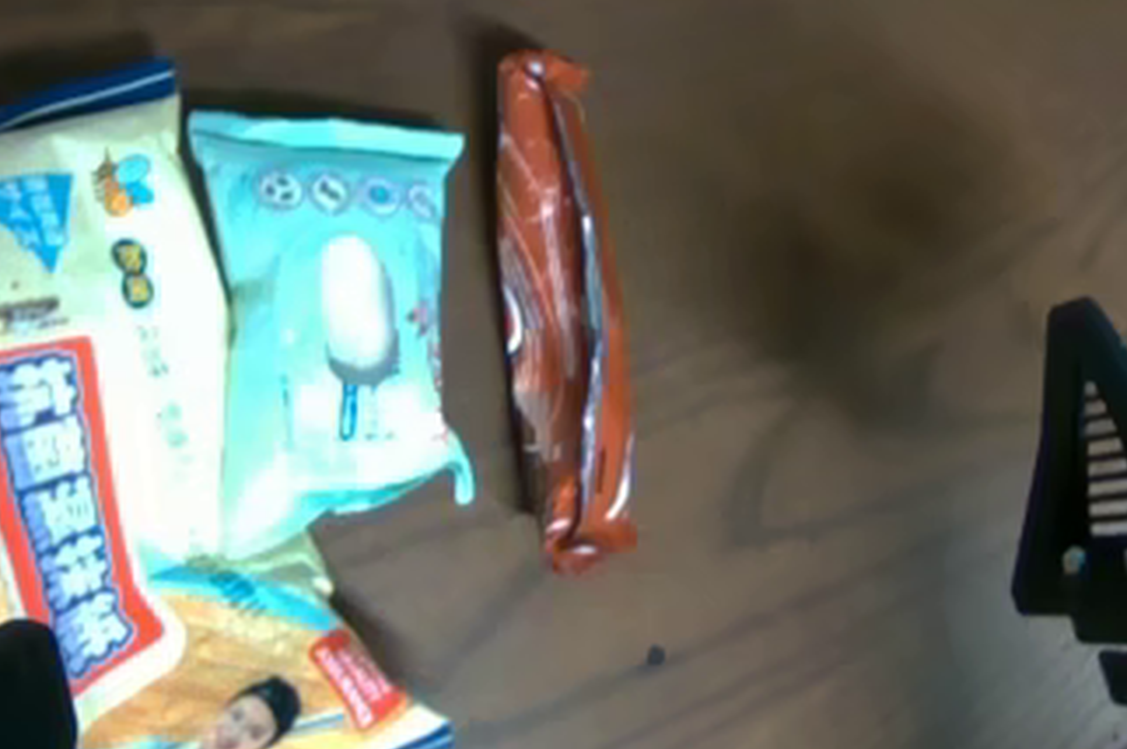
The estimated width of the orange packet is 4 cm.
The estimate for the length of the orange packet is 17 cm.
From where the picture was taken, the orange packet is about 37 cm away.
